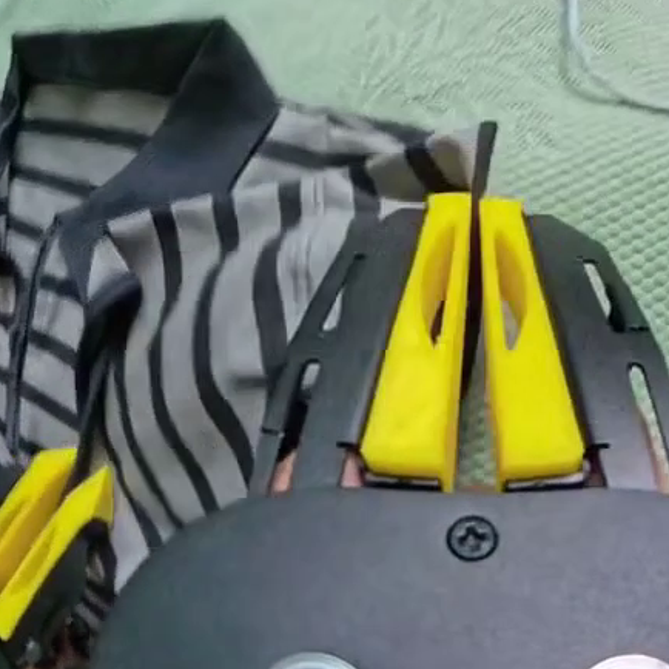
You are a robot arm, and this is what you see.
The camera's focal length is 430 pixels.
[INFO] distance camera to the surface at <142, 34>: 188 millimeters
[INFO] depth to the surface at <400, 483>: 68 millimeters
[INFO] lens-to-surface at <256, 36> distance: 225 millimeters
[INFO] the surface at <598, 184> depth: 162 millimeters
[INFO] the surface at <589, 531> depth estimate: 47 millimeters
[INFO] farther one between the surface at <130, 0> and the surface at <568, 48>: the surface at <130, 0>
